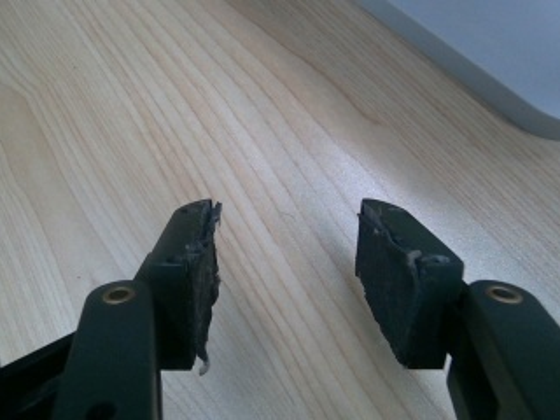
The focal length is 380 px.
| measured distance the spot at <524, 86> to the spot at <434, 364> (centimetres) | 10.1 |
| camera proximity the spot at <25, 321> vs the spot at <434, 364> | spot at <434, 364> |
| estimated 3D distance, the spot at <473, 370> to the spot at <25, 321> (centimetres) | 16.4 |
